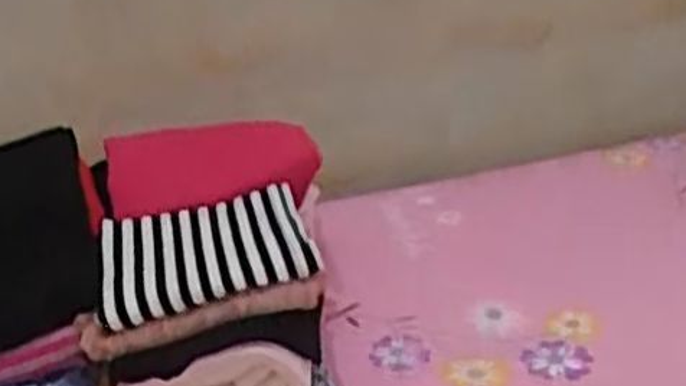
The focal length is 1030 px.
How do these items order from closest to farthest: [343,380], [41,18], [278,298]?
[278,298]
[343,380]
[41,18]

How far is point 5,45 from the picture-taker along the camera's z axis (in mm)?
1414

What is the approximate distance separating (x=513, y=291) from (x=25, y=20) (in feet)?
2.509

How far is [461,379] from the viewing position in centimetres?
103.4

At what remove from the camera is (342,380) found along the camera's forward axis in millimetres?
1063

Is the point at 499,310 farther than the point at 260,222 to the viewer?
Yes

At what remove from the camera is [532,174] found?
4.253ft

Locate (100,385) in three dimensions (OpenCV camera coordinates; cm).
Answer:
(-22.3, 17.6, 94.0)

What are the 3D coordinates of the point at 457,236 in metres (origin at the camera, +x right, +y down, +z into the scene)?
(0.144, 0.055, 1.299)

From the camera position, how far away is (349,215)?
122.2cm

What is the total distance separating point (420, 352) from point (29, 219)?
0.424 metres

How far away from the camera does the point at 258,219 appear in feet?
3.161

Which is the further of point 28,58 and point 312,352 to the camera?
point 28,58

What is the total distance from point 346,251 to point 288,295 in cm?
18.6

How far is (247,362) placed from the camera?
91.3 cm

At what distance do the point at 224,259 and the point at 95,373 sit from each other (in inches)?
6.13

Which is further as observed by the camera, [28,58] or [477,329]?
[28,58]

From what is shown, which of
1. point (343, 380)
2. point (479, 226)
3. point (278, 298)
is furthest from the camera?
point (479, 226)

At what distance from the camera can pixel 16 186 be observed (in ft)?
3.465

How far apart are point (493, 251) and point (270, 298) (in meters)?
0.450

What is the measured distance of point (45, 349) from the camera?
3.057ft

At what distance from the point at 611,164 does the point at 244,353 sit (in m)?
0.582

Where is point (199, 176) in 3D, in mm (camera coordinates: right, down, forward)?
(-148, -17, 1053)
